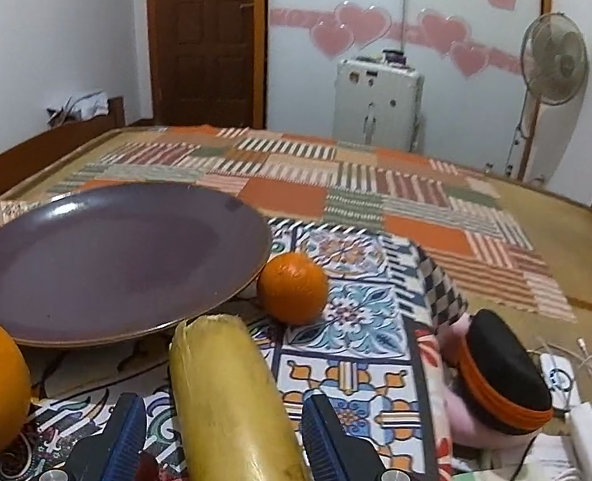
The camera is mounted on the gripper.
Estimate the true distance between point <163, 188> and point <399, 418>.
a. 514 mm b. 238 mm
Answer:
b
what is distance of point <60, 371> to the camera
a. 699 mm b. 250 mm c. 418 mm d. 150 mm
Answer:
d
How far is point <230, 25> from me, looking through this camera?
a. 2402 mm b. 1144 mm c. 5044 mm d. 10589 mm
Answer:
a
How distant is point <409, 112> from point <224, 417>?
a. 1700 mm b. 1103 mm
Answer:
a
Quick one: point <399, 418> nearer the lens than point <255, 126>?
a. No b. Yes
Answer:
b
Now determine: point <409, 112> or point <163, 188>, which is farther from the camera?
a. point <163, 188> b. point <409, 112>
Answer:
b
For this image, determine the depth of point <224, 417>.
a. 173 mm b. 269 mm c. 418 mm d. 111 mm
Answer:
d
